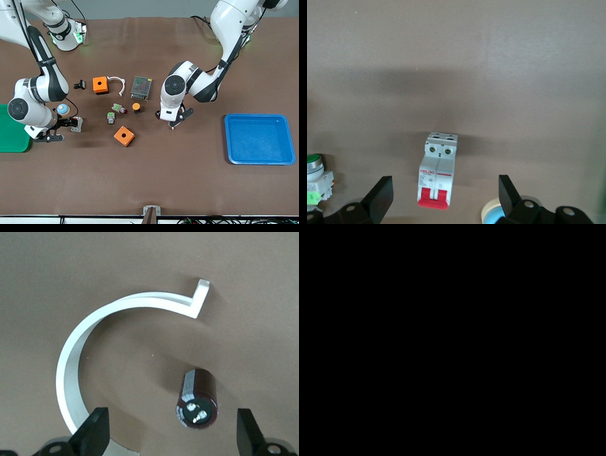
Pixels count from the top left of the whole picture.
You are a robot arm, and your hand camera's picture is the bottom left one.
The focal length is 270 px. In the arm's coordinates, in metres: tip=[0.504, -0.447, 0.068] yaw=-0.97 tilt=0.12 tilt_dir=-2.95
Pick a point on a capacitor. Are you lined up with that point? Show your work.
Capacitor: pixel (197, 398)
Spot straight below the gripper: (176, 407)
Gap right in the picture ≈ 0.015 m
Gap up in the picture ≈ 0.007 m
Picture right, in the arm's axes = (cos(yaw), sin(yaw)) = (cos(-0.97), sin(-0.97)) = (0.565, -0.825)
Picture up, in the arm's axes = (-sin(yaw), cos(yaw)) = (0.825, 0.565)
Move = gap right * picture right + gap up * picture up = 0.015 * (0.565, -0.825) + 0.007 * (0.825, 0.565) = (0.014, -0.008) m
Target = tip + move = (0.504, -0.447) + (0.014, -0.008) = (0.518, -0.455) m
Distance to move = sqrt(0.014^2 + (-0.008)^2) = 0.016 m
Lined up (within 0.02 m)? 0.016 < 0.02, so yes
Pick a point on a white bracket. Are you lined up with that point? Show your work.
White bracket: pixel (69, 365)
Spot straight below the gripper: (176, 407)
Gap right in the picture ≈ -0.091 m
Gap up in the picture ≈ 0.020 m
Picture right, in the arm's axes = (cos(yaw), sin(yaw)) = (cos(-0.97), sin(-0.97)) = (0.565, -0.825)
Picture up, in the arm's axes = (-sin(yaw), cos(yaw)) = (0.825, 0.565)
Move = gap right * picture right + gap up * picture up = -0.091 * (0.565, -0.825) + 0.020 * (0.825, 0.565) = (-0.035, 0.086) m
Target = tip + move = (0.504, -0.447) + (-0.035, 0.086) = (0.469, -0.361) m
Distance to move = sqrt((-0.035)^2 + 0.086^2) = 0.093 m
Lined up (within 0.02 m)? 0.093 >= 0.02, so no
